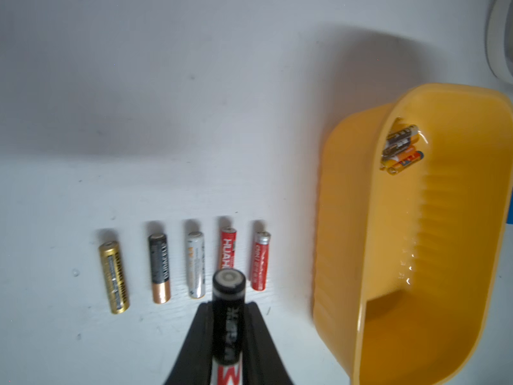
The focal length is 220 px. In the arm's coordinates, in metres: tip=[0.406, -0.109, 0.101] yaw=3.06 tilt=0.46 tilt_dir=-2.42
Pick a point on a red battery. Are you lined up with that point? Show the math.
Red battery: at (263, 237)
Spot straight below the gripper: (229, 311)
Error right in the picture ≈ 0.055 m
Error up in the picture ≈ -0.001 m
Picture right, in the arm's axes = (cos(yaw), sin(yaw)) = (cos(3.06), sin(3.06)) = (-0.997, 0.082)
Picture up, in the arm's axes = (-sin(yaw), cos(yaw)) = (-0.082, -0.997)
Move = error right × picture right + error up × picture up = 0.055 × (-0.997, 0.082) + (-0.001) × (-0.082, -0.997) = (-0.055, 0.006) m
Target = tip + move = (0.406, -0.109) + (-0.055, 0.006) = (0.351, -0.103) m
Distance to move = √((-0.055)² + 0.006²) = 0.055 m
Lined up (within 0.02 m)? 0.055 ≥ 0.02, so no
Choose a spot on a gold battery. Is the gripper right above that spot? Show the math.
Gold battery: at (109, 249)
Spot straight below the gripper: (229, 311)
Error right in the picture ≈ -0.060 m
Error up in the picture ≈ 0.005 m
Picture right, in the arm's axes = (cos(yaw), sin(yaw)) = (cos(3.06), sin(3.06)) = (-0.997, 0.082)
Picture up, in the arm's axes = (-sin(yaw), cos(yaw)) = (-0.082, -0.997)
Move = error right × picture right + error up × picture up = -0.060 × (-0.997, 0.082) + 0.005 × (-0.082, -0.997) = (0.059, -0.010) m
Target = tip + move = (0.406, -0.109) + (0.059, -0.010) = (0.465, -0.119) m
Distance to move = √(0.059² + (-0.010)²) = 0.060 m
Lined up (within 0.02 m)? 0.060 ≥ 0.02, so no
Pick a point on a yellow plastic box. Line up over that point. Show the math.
Yellow plastic box: at (410, 229)
Spot straight below the gripper: (229, 311)
Error right in the picture ≈ 0.250 m
Error up in the picture ≈ -0.018 m (as if seen from straight overhead; perspective puts the point's pixel above the landing spot)
Picture right, in the arm's axes = (cos(yaw), sin(yaw)) = (cos(3.06), sin(3.06)) = (-0.997, 0.082)
Picture up, in the arm's axes = (-sin(yaw), cos(yaw)) = (-0.082, -0.997)
Move = error right × picture right + error up × picture up = 0.250 × (-0.997, 0.082) + (-0.018) × (-0.082, -0.997) = (-0.248, 0.038) m
Target = tip + move = (0.406, -0.109) + (-0.248, 0.038) = (0.158, -0.071) m
Distance to move = √((-0.248)² + 0.038²) = 0.251 m
Lined up before moving (within 0.02 m)? 0.251 ≥ 0.02, so no
